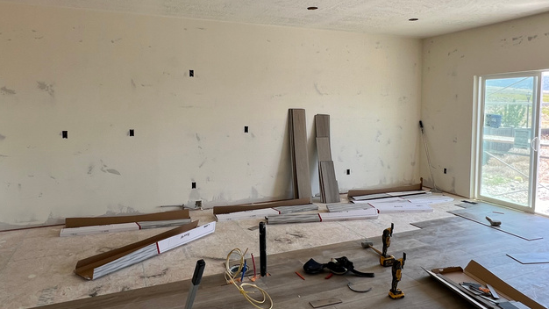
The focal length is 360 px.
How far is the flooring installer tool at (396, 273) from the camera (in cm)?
291.0
